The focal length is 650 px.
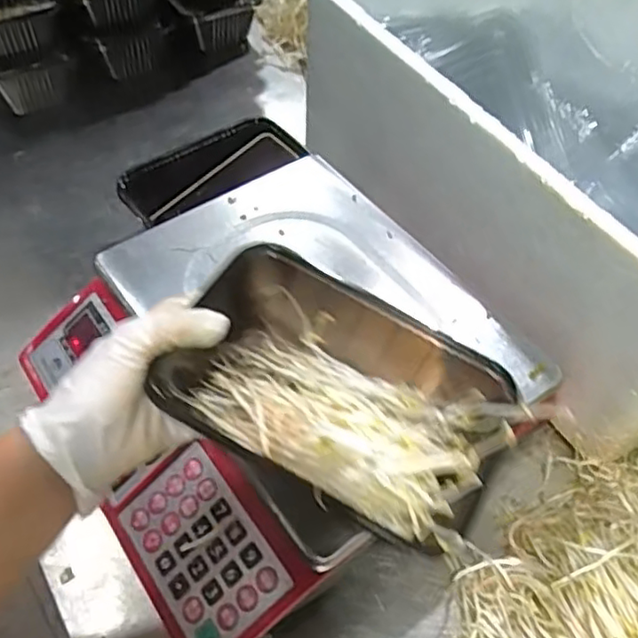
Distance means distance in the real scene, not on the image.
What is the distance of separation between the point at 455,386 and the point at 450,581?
0.555ft

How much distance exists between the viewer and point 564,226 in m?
0.443

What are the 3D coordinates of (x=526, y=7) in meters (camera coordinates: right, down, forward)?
(0.221, -0.332, 0.695)

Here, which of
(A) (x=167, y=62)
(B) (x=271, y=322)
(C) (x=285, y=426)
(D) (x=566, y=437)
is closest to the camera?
(C) (x=285, y=426)

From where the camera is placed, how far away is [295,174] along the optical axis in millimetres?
570

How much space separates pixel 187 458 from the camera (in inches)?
17.71

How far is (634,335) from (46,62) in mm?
698

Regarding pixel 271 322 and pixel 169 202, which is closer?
pixel 271 322

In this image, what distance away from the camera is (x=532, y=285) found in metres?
0.507

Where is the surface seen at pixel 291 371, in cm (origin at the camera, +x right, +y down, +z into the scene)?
(-1.7, 3.2, 40.1)

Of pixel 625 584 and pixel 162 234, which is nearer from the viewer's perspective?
pixel 625 584

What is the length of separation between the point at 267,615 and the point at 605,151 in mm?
484

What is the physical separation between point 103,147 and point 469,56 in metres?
0.409

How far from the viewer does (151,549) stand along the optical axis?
1.437ft

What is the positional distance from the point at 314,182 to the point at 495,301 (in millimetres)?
188

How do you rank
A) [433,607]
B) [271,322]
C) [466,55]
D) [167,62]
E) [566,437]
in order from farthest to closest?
[167,62] > [466,55] > [566,437] > [433,607] > [271,322]

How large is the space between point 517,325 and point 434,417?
198 millimetres

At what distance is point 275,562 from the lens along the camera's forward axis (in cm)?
40.3

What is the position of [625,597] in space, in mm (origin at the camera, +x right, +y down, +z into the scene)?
(197, 180, 420)

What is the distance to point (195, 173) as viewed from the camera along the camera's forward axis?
663 millimetres

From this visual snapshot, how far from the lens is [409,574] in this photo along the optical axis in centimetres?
47.0

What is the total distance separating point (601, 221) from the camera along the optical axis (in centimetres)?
42.2
